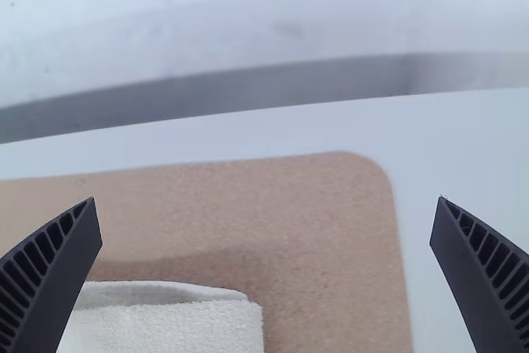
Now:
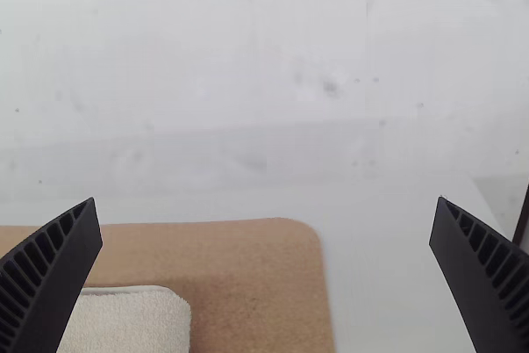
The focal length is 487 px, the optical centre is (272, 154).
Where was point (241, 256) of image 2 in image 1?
[305, 211]
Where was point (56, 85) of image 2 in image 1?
out of view
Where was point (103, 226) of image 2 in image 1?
[135, 171]
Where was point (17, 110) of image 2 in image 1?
[12, 6]
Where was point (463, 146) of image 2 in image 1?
[512, 20]
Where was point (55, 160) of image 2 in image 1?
[62, 47]
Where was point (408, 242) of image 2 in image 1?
[483, 190]
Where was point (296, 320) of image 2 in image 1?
[372, 299]
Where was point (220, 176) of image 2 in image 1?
[250, 44]
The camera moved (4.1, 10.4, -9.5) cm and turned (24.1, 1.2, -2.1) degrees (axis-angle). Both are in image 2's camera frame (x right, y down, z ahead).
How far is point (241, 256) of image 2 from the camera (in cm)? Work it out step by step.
In image 1: (305, 211)
Lens distortion: small
Without the rotation = (305, 211) rotated by (-24.1, -1.2, 2.1) degrees = (292, 445)
Shift in y = 445 - 256 = 189 px
Pixels from centre = 445 - 154 = 291 px
Depth = (focal length * move down - pixels from centre * move ahead) / shift = (487 * 10.4 - 291 * (-9.5)) / 189 = (5064.8 - (-2764.5)) / 189 = 7829.3 / 189 = 41.4 cm
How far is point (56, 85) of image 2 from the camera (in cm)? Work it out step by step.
In image 1: out of view, so can't triangulate
Estimated depth: about 73.5 cm
